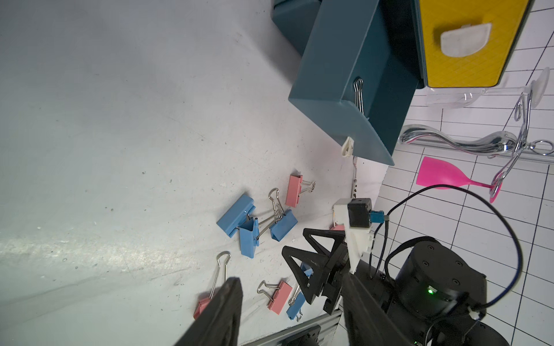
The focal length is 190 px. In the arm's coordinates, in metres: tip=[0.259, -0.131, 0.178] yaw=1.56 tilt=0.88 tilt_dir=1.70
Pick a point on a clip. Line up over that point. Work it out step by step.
Clip: pixel (235, 216)
Going straight down, the gripper lands at: (161, 189)
Gap right in the picture ≈ 0.070 m
Gap up in the picture ≈ -0.057 m
Picture right, in the arm's axes = (cos(yaw), sin(yaw)) = (cos(1.56), sin(1.56)) = (0.011, 1.000)
Picture up, in the arm's axes = (-sin(yaw), cos(yaw)) = (-1.000, 0.011)
Move = gap right · picture right + gap up · picture up = 0.070 · (0.011, 1.000) + (-0.057) · (-1.000, 0.011) = (0.058, 0.069) m
Target = tip + move = (0.259, -0.131) + (0.058, 0.069) = (0.317, -0.062) m
Distance to move = √(0.058² + 0.069²) = 0.090 m
Already lined up (within 0.02 m)? 0.090 ≥ 0.02, so no
